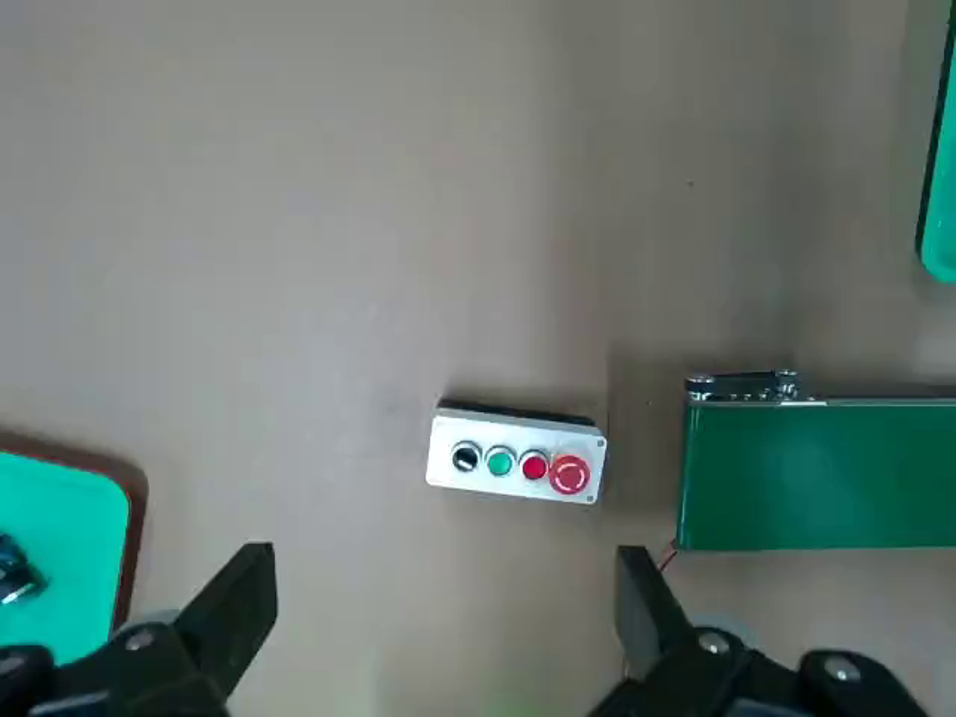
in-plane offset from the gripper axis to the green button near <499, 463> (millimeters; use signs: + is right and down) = (20, 92)
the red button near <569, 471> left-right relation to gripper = right
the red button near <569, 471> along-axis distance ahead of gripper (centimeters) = 38.4
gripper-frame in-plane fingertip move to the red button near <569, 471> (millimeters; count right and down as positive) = (86, 97)
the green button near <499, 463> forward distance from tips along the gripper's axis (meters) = 0.390
